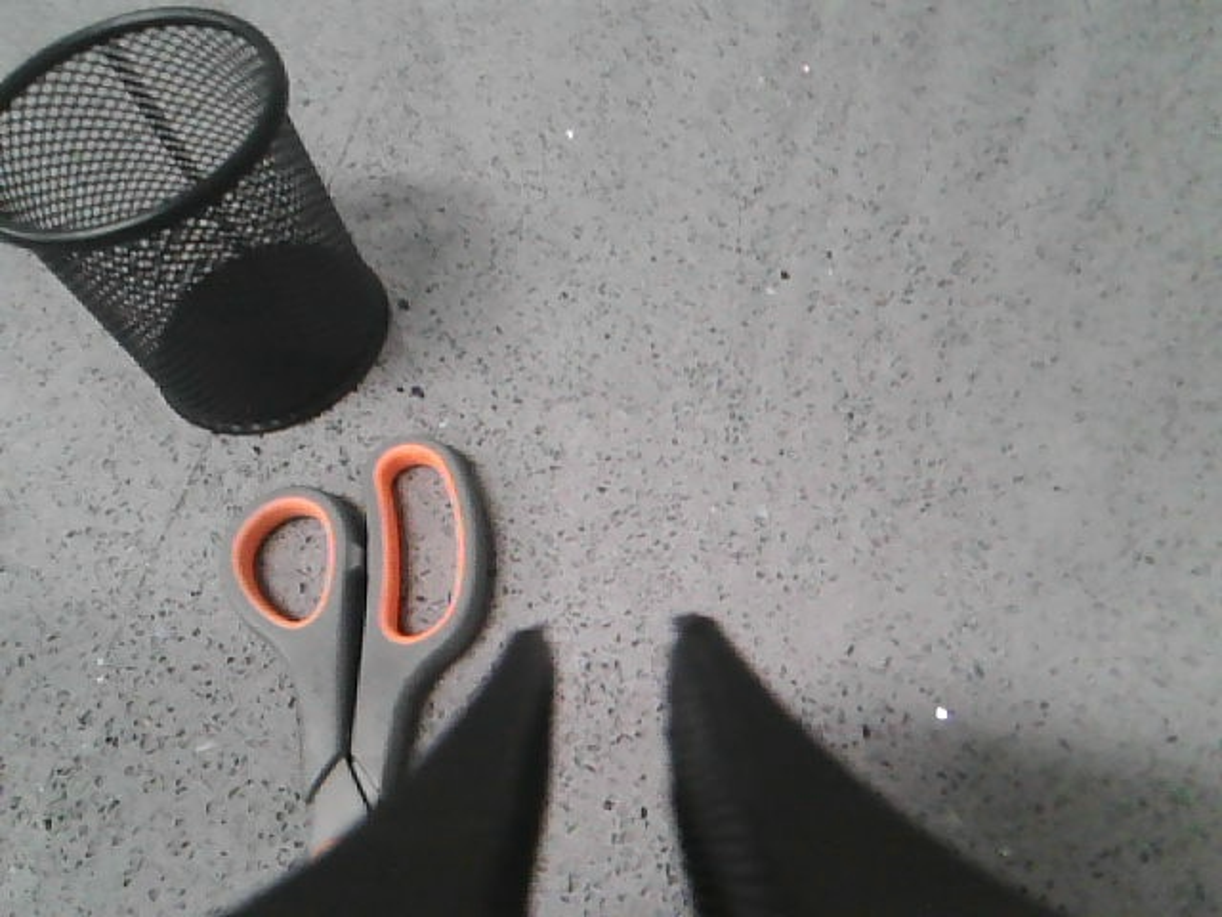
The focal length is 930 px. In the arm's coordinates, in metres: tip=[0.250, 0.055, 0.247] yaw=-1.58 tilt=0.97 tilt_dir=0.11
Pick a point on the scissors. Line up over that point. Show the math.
Scissors: at (365, 595)
Where the gripper would land: (717, 878)
Gap right in the image: about -0.095 m
Gap up in the image: about 0.078 m
Image right, in the arm's axes = (cos(yaw), sin(yaw)) = (cos(-1.58), sin(-1.58)) = (-0.009, -1.000)
Image up, in the arm's axes = (-sin(yaw), cos(yaw)) = (1.000, -0.009)
Move = gap right * image right + gap up * image up = -0.095 * (-0.009, -1.000) + 0.078 * (1.000, -0.009) = (0.079, 0.094) m
Target = tip + move = (0.250, 0.055) + (0.079, 0.094) = (0.329, 0.149) m
Length of the move = sqrt(0.079^2 + 0.094^2) = 0.123 m
Lined up to begin with (within 0.02 m)? 0.123 >= 0.02, so no
